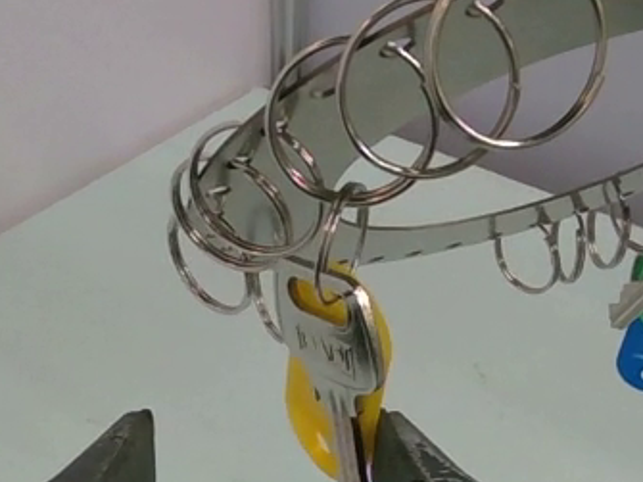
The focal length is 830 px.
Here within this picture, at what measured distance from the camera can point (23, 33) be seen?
70.1 cm

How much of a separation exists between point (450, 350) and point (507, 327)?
5.7 cm

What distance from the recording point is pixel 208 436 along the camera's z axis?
56.0 cm

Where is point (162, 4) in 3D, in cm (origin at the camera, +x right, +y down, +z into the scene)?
(-15.7, -22.8, 82.4)

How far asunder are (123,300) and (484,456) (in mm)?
313

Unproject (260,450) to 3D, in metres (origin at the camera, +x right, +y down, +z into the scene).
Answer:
(-0.042, 0.143, 0.551)

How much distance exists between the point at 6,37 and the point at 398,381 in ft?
1.40

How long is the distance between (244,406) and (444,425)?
142mm

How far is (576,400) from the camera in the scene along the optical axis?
603 mm

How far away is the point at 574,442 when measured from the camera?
57.1 centimetres

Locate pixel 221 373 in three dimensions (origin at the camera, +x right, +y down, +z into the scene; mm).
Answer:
(-75, 99, 609)

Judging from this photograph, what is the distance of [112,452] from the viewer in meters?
0.12

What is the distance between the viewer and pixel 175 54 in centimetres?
86.0

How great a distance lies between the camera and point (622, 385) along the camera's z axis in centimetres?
61.8

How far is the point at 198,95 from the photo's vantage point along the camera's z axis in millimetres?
912

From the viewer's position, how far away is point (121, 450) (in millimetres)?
116

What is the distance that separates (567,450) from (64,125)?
52.1cm
